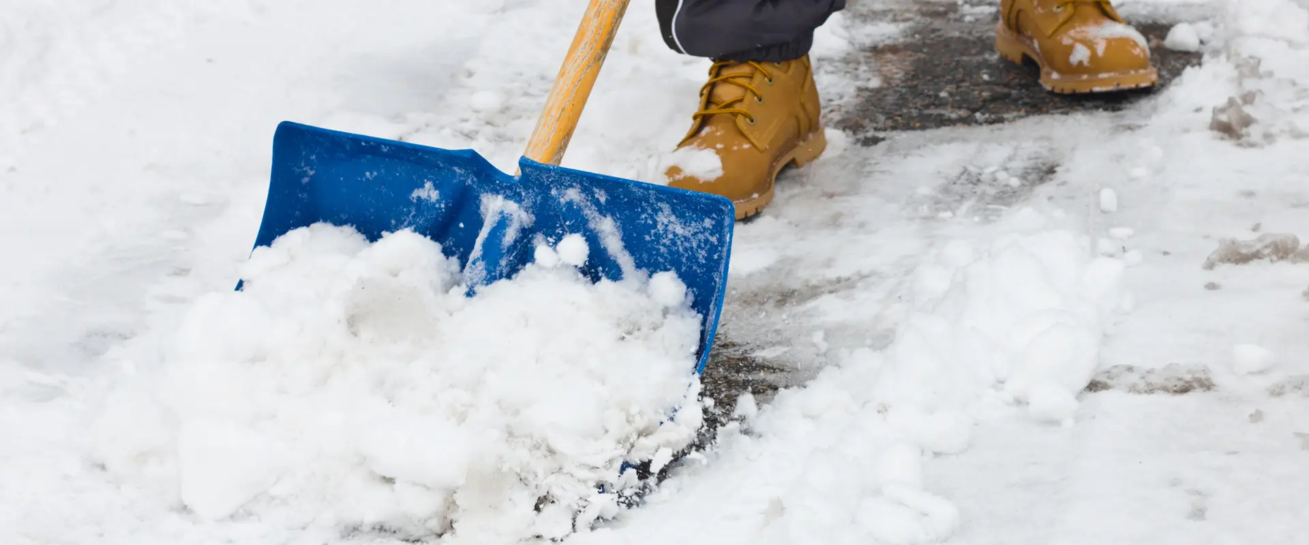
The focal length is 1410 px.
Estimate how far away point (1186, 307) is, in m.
1.59
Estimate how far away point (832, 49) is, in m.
2.45
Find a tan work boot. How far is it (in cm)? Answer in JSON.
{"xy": [753, 129], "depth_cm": 198.2}
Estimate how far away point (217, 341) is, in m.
1.52
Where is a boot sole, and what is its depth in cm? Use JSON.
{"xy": [1070, 81], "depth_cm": 217.9}
